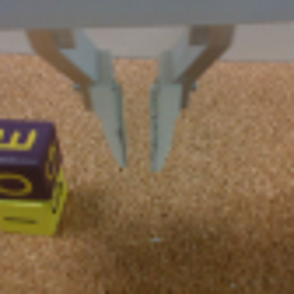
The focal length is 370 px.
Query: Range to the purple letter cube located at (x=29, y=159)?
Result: The purple letter cube located at (x=29, y=159) sits about 19.2 centimetres away.
